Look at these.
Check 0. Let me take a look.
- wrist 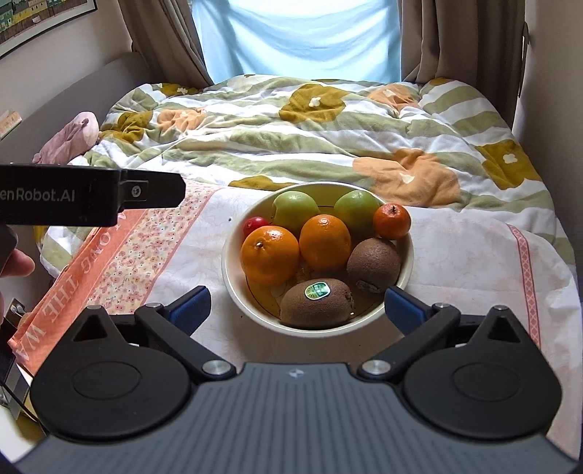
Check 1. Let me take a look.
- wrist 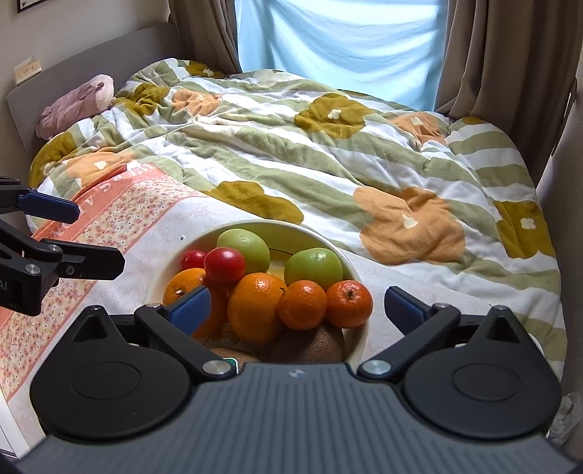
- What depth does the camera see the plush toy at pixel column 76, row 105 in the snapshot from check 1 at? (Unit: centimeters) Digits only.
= 77.3
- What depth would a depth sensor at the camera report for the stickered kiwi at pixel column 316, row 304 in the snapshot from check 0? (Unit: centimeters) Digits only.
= 22.3
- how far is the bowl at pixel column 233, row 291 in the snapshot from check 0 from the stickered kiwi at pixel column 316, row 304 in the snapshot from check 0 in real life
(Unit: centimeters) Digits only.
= 8.2
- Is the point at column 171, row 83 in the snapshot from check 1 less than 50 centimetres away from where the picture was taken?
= No.
